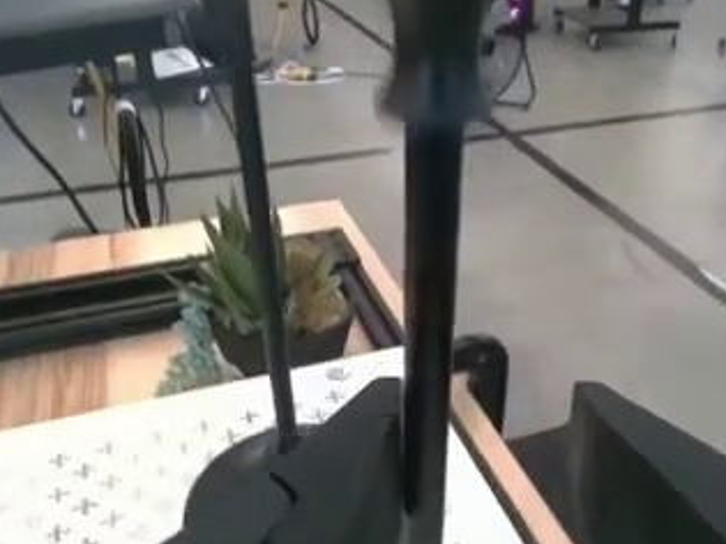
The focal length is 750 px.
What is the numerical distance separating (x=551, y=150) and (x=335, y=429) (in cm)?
308.3

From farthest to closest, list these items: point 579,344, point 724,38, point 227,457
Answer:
point 724,38, point 579,344, point 227,457

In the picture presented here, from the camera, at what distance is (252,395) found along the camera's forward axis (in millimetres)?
283

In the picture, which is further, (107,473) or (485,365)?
(485,365)

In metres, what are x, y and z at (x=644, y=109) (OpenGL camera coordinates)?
(1.315, 0.757, -3.415)

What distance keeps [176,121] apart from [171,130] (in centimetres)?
12.2

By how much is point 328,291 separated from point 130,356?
16.9 centimetres

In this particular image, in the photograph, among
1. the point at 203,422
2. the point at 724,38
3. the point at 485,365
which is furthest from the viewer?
the point at 724,38

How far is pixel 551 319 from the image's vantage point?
2040 mm

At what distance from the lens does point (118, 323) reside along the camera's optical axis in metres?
0.58

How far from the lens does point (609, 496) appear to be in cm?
8.6

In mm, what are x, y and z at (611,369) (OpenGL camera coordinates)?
(629, -247, -1845)

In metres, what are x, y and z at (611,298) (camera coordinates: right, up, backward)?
(0.721, -0.077, -2.116)

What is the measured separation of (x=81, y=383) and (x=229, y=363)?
0.367 feet

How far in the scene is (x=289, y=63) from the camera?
4.00 meters

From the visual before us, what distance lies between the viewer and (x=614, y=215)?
2539 millimetres

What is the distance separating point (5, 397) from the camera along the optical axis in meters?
0.53

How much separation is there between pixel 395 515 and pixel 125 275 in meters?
0.57

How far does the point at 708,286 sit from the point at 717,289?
26 millimetres

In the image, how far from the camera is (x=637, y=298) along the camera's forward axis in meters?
2.11

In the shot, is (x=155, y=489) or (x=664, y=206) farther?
(x=664, y=206)

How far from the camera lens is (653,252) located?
7.605ft

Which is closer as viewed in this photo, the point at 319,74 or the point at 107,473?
the point at 107,473
